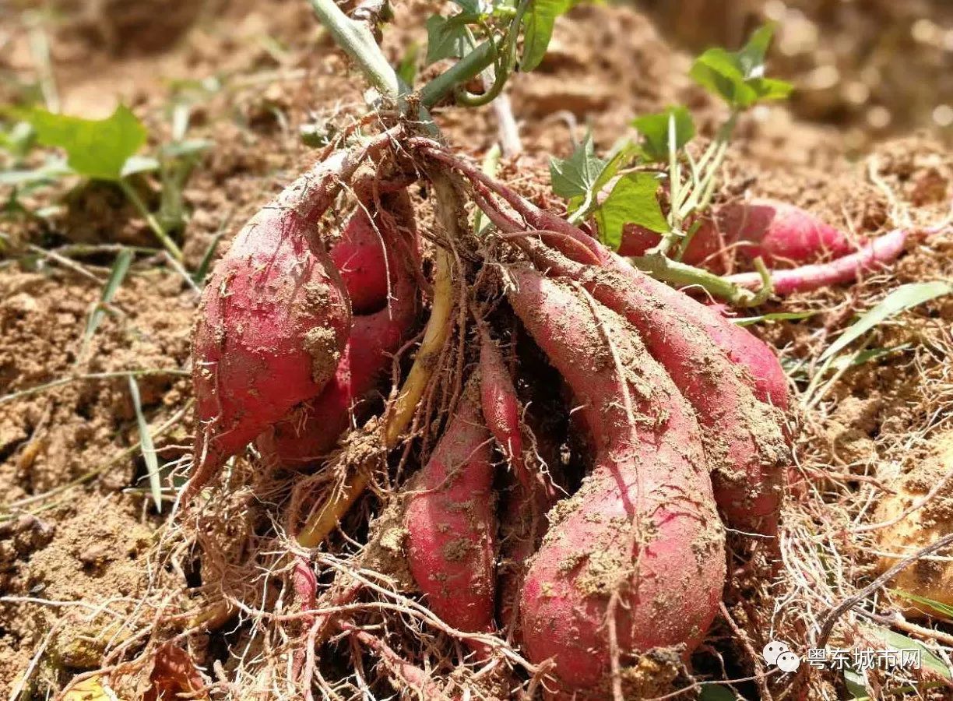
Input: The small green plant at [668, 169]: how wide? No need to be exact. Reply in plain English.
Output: It's about 5 inches across.
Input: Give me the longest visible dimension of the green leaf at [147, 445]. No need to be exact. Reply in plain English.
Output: Best guess, 3 inches.
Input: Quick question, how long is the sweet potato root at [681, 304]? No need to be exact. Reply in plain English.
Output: Somewhere around 7 inches.
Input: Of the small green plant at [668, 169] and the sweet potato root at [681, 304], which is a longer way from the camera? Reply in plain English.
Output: That would be the small green plant.
